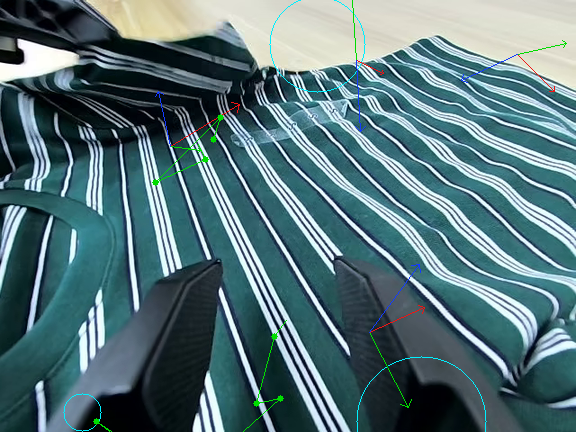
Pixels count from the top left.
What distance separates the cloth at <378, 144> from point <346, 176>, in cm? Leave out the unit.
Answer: 4.2
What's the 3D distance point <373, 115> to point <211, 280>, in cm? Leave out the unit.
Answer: 19.9
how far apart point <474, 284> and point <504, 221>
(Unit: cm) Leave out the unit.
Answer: 5.2
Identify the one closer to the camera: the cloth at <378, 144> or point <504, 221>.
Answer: point <504, 221>
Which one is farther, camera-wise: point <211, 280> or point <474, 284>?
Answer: point <474, 284>
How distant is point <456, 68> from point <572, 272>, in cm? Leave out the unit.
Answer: 22.3
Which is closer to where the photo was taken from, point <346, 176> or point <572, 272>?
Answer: point <572, 272>
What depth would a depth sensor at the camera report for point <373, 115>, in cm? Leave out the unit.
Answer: 22.4
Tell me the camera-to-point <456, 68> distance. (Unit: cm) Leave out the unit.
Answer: 25.8
